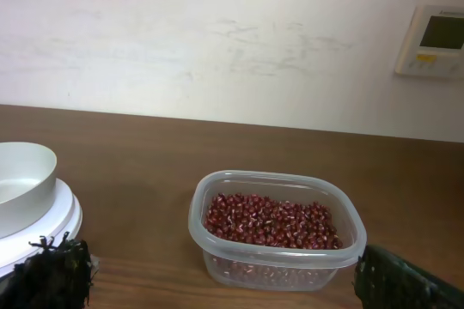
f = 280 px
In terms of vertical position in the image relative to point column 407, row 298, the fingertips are further up.
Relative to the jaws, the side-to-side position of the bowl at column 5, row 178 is 255 mm to the left.
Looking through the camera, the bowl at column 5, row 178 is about 315 mm away.
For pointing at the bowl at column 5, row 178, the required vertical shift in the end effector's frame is down.
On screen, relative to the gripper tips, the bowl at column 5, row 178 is higher.
